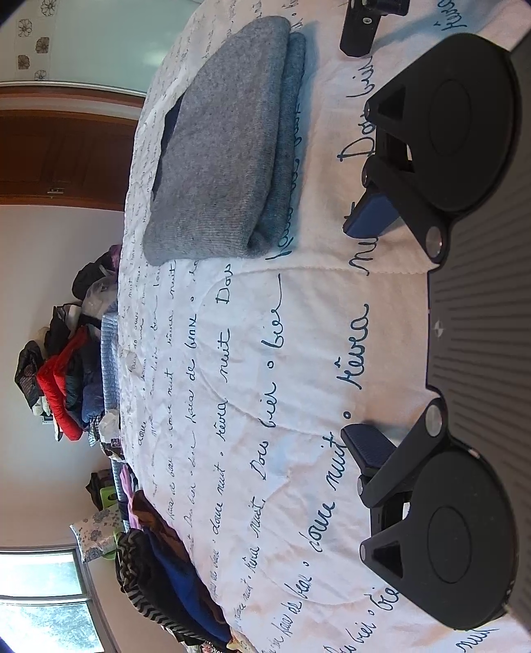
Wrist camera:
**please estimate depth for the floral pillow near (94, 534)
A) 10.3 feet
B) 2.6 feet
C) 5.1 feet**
C)

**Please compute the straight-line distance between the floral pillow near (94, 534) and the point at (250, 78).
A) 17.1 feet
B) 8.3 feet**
B)

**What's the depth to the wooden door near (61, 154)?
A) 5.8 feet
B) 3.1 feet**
A)

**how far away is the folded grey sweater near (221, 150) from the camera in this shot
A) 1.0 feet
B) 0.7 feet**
B)

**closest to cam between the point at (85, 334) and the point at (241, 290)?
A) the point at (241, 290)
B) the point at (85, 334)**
A)

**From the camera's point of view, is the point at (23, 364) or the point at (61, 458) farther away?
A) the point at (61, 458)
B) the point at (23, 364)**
A)

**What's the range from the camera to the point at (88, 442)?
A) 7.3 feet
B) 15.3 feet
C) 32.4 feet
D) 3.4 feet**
A)

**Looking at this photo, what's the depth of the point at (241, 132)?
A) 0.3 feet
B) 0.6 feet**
B)

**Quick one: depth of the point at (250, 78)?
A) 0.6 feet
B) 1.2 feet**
A)

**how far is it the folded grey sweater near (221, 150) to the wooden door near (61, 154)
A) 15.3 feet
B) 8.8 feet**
B)

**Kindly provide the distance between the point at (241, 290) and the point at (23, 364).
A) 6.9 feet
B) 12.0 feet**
A)

